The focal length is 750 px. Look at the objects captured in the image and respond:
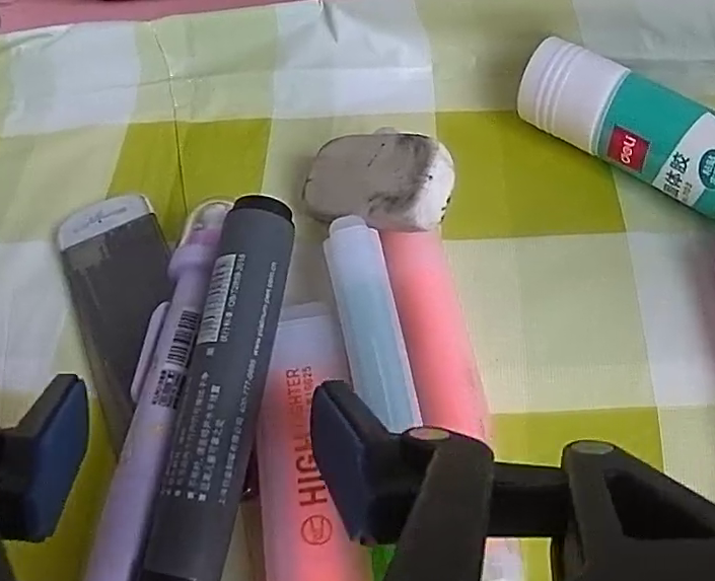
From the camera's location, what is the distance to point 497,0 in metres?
0.23

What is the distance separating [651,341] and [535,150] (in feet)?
0.25

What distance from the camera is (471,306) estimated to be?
8.21 inches

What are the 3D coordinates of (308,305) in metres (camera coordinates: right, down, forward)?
(-0.013, 0.004, 0.199)

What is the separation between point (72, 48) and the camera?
10.58 inches

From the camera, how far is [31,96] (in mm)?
274

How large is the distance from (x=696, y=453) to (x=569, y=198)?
0.289 ft

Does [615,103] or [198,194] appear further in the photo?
[198,194]

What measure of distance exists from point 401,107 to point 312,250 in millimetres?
67

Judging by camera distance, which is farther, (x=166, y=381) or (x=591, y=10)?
(x=591, y=10)

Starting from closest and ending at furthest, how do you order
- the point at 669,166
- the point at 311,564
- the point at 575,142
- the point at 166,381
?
the point at 311,564
the point at 166,381
the point at 669,166
the point at 575,142

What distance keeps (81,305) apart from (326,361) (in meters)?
0.08

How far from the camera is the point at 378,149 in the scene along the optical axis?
20.8cm

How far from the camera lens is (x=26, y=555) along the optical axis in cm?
17.3

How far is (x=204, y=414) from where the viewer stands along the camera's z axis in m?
0.17

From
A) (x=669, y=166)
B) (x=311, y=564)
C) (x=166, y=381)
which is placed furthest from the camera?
(x=669, y=166)

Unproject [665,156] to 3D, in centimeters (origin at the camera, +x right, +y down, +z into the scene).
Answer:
(9.2, -3.6, 20.7)

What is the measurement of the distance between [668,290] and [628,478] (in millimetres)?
135

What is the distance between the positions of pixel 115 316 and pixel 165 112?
90mm

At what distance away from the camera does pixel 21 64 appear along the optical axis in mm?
270

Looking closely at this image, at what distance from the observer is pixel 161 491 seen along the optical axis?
16.2 cm

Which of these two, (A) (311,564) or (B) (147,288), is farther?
(B) (147,288)

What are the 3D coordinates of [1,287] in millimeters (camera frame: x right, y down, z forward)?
(-114, 0, 225)
